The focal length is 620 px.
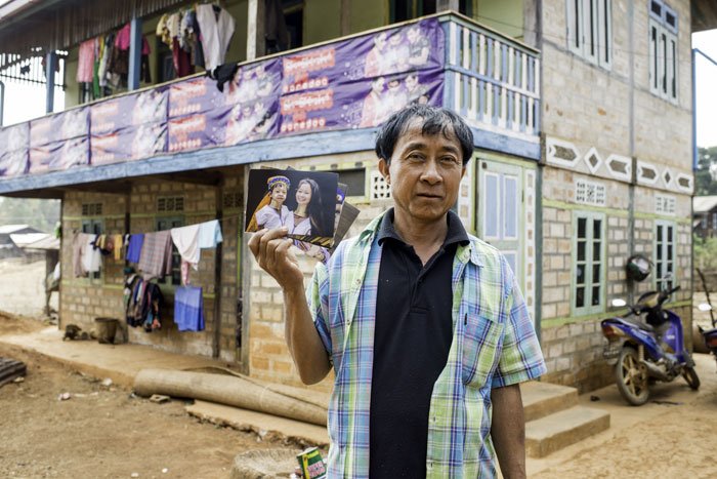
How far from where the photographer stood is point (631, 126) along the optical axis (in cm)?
986

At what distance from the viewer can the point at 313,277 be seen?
79.5 inches

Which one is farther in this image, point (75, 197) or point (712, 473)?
point (75, 197)

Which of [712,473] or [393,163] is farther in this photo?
[712,473]

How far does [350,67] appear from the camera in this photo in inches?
279

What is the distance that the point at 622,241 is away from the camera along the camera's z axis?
959 cm

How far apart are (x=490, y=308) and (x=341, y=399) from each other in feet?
1.71

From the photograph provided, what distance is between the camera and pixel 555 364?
8.05 metres

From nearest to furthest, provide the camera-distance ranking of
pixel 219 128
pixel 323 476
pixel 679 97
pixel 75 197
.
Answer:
pixel 323 476 → pixel 219 128 → pixel 679 97 → pixel 75 197

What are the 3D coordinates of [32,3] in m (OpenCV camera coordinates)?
(-5.82, -4.20, 11.05)

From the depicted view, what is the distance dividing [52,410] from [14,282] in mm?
24019

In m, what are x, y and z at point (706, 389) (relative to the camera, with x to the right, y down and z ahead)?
(5.08, 2.18, 9.05)

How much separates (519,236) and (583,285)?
5.69ft

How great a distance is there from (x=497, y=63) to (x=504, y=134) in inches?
31.8

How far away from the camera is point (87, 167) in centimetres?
1088

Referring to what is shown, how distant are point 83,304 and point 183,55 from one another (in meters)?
6.48

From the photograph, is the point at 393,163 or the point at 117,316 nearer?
the point at 393,163

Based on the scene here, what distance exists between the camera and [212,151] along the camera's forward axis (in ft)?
28.4

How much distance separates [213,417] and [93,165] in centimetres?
574

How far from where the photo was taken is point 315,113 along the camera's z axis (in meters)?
7.45

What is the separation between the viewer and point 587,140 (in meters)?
8.83

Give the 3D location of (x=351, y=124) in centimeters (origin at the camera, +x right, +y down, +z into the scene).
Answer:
(-8, -131, 707)

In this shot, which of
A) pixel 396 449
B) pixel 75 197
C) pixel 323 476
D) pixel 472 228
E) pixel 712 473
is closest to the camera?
pixel 396 449
